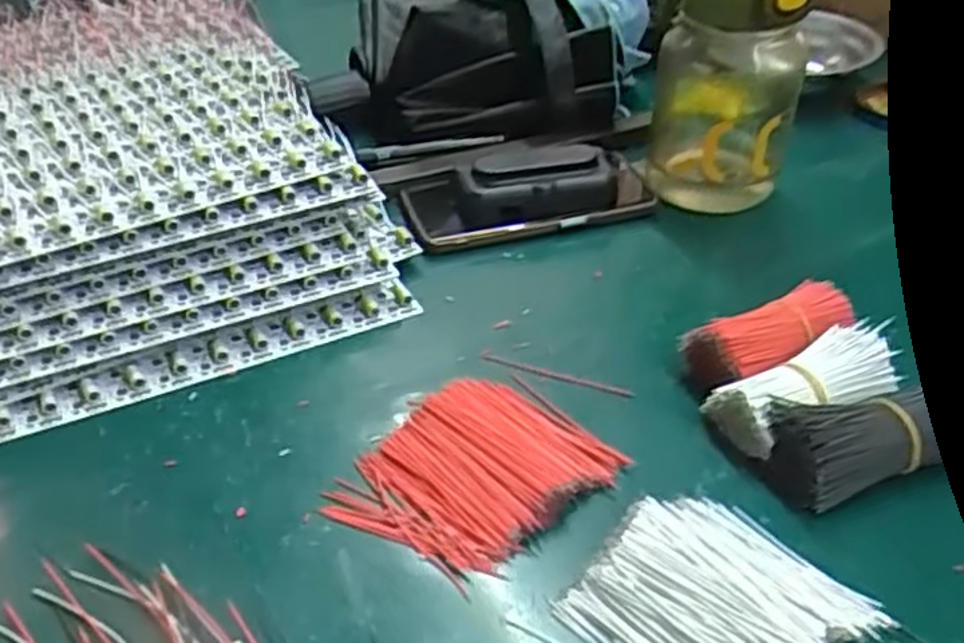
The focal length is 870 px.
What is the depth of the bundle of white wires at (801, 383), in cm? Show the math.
Endpoints: (704, 419), (885, 325)
Actual size ≈ 10.0 cm
Size in pixels = √((885 - 704)² + (419 - 325)²) = 204 px
Depth = focal length · actual size / size in pixels = 870 · 10.0 / 204 = 42.6 cm
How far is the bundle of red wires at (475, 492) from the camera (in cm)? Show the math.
Endpoints: (320, 512), (628, 459)
Actual size ≈ 14.6 cm
Size in pixels = √((628 - 320)² + (512 - 459)²) = 313 px
Depth = focal length · actual size / size in pixels = 870 · 14.6 / 313 = 40.6 cm
